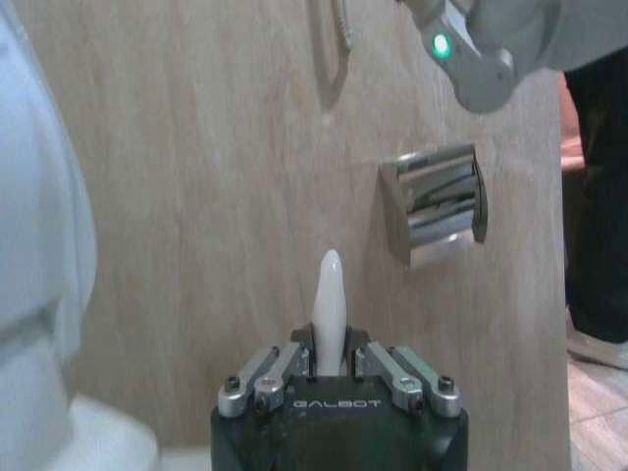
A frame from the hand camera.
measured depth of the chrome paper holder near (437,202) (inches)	20
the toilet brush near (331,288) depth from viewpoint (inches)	8
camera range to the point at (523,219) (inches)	25
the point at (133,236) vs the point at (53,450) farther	point at (133,236)
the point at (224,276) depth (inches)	23
